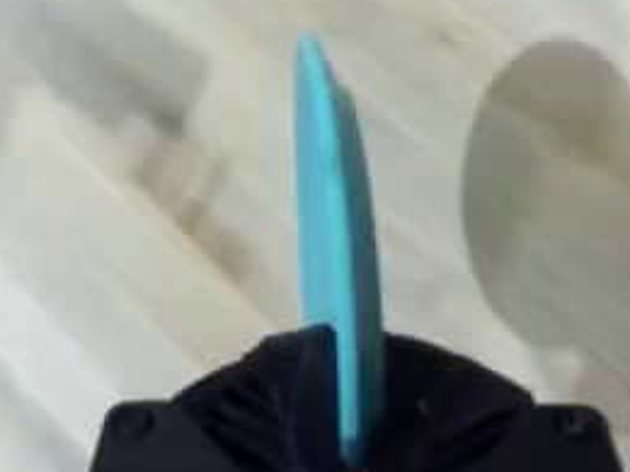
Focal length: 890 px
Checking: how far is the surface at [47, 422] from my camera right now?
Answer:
Around 47.9 cm.
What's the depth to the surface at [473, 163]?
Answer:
Around 35.8 cm.
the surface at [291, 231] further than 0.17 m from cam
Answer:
Yep.
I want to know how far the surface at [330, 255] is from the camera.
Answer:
Around 17.0 cm.
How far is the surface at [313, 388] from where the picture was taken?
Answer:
Around 15.7 cm.
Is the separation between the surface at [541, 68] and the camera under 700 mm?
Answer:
Yep.
